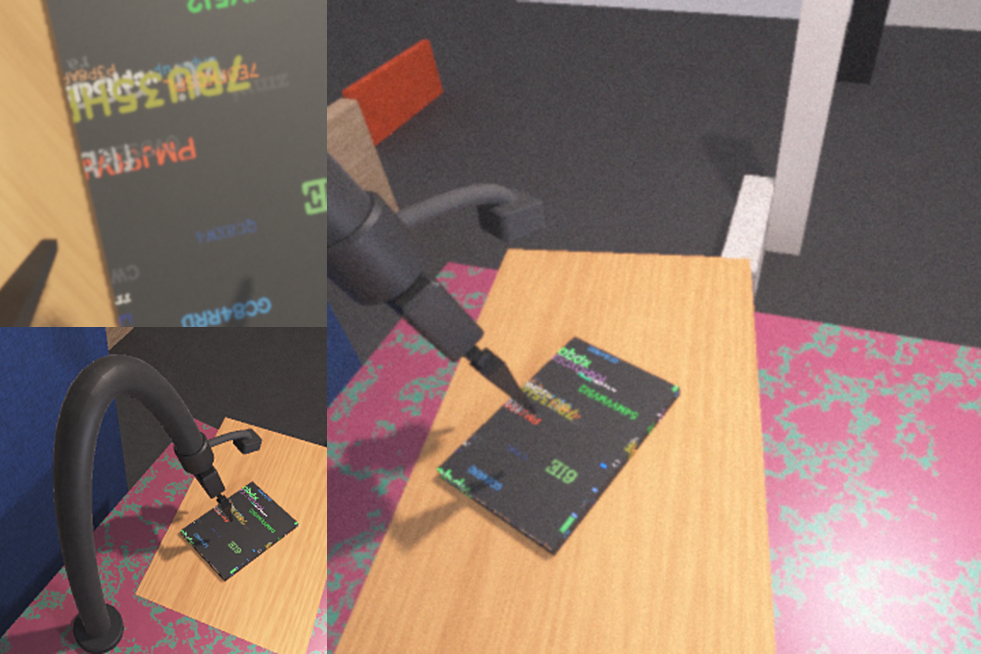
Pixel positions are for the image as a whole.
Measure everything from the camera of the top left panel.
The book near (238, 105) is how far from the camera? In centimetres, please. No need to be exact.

Close to 20 cm.

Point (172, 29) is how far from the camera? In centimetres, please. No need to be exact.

Point (172, 29) sits about 19 cm away.

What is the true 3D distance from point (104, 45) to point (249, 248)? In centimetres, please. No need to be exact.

About 10 cm apart.

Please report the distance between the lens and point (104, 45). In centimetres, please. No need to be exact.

Somewhere near 19 cm.

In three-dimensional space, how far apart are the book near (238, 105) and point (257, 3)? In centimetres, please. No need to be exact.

Estimated: 4 cm.

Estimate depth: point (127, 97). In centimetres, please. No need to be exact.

Depth: 20 cm.

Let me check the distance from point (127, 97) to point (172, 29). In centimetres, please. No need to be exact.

Looks like 3 cm.

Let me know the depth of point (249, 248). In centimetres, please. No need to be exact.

Close to 21 cm.

